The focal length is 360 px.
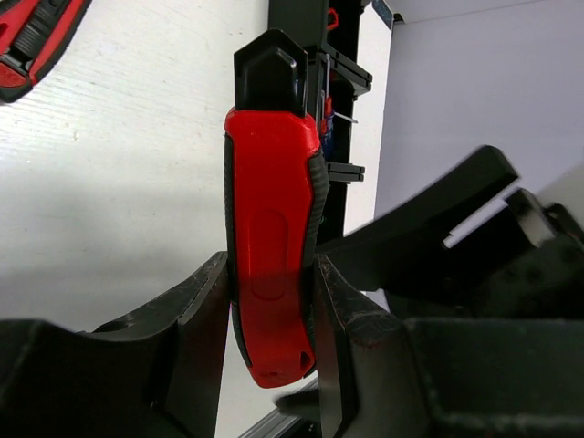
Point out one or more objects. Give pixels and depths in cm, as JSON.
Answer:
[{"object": "red-and-black cutter", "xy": [272, 219], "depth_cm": 11.4}, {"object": "black tray", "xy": [319, 55], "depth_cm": 36.5}]

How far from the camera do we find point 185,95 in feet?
1.078

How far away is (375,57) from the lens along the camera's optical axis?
0.672m

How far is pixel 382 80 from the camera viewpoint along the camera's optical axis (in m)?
0.712

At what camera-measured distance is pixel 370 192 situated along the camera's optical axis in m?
0.734

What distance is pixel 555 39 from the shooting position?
2.081 feet

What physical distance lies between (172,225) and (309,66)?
0.711 ft

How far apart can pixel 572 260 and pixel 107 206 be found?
0.949ft

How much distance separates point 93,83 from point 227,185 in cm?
21.4

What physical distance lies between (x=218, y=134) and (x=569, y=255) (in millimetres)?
312

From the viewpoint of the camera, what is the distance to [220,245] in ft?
1.280

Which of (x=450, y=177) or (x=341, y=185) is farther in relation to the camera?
(x=341, y=185)

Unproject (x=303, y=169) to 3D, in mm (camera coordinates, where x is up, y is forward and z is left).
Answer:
(16, 105, -5)

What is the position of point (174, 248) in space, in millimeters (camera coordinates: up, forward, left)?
(-25, 341, 105)

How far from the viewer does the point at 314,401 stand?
0.476ft

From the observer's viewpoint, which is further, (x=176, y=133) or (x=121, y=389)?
(x=176, y=133)

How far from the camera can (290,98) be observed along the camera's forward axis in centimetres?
9.9

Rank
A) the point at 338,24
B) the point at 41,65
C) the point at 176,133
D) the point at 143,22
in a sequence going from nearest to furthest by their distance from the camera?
the point at 41,65 → the point at 143,22 → the point at 176,133 → the point at 338,24
